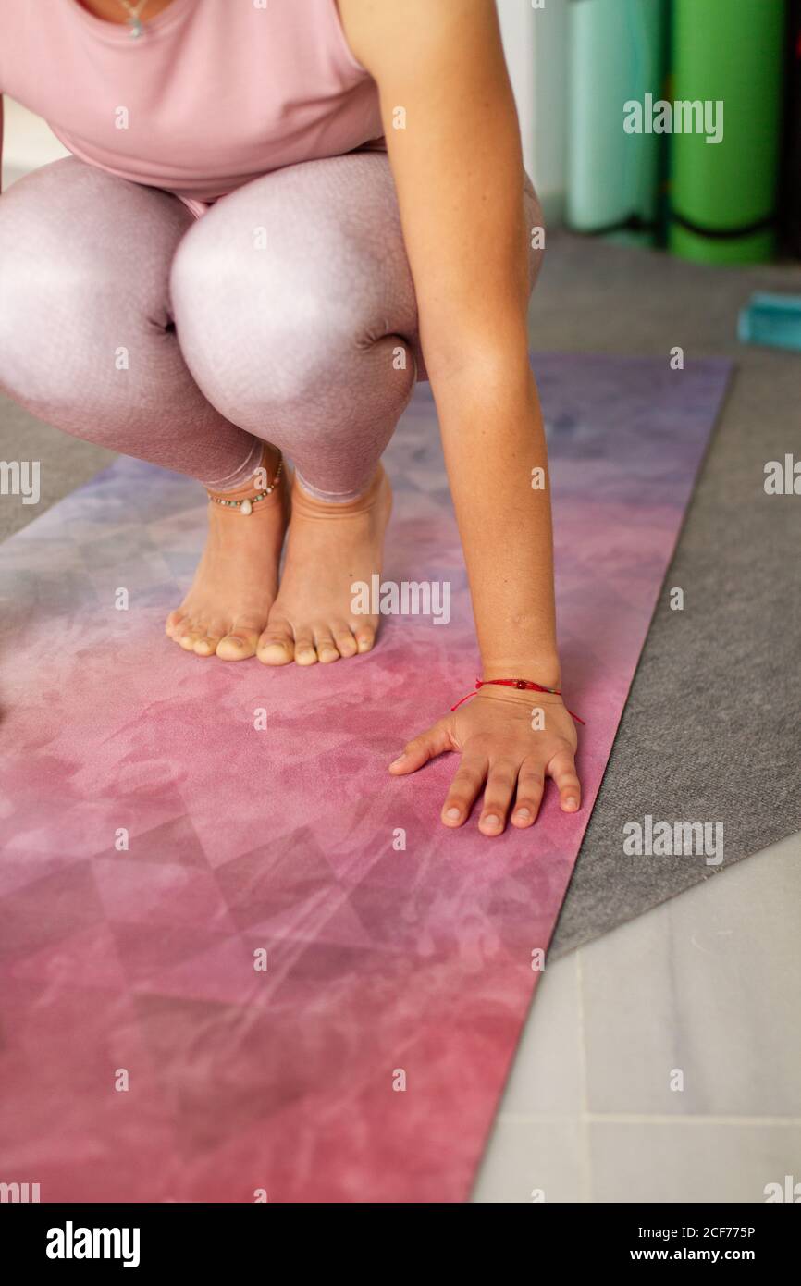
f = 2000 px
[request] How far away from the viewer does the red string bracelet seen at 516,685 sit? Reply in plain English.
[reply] The distance from the camera to the red string bracelet seen at 516,685 is 4.4 feet.
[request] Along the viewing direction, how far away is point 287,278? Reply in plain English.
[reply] The distance between the lens and point 287,278 is 4.4 feet.
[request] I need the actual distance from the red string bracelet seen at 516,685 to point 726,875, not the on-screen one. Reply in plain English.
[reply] As the crow flies, the red string bracelet seen at 516,685 to point 726,875 is 0.6 feet.
